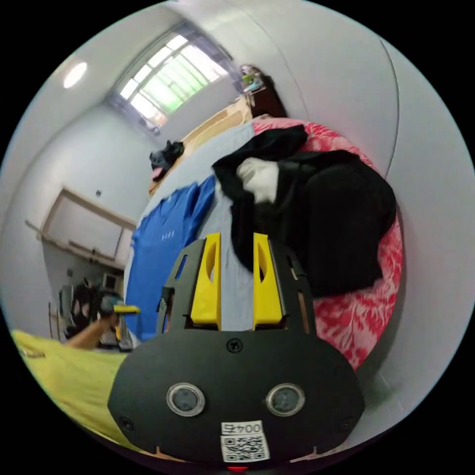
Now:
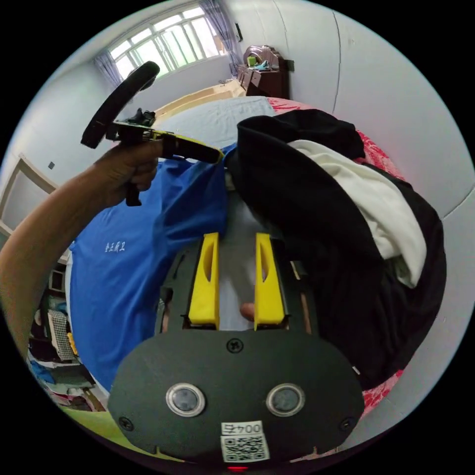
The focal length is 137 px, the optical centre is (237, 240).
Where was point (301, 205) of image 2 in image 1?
[231, 190]
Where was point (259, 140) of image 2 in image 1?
[219, 170]
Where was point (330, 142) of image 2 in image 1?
[273, 149]
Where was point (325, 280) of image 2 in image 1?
[236, 212]
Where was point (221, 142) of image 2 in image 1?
hidden
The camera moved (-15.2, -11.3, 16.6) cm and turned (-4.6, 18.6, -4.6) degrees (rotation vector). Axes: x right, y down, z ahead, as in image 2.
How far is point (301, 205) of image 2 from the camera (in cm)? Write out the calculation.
In image 1: (231, 190)
Lens distortion: too large to triangulate
Depth by eye ≈ 10.7 cm
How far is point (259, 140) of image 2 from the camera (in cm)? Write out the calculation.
In image 1: (219, 170)
Lens distortion: too large to triangulate
Depth by eye ≈ 11.5 cm
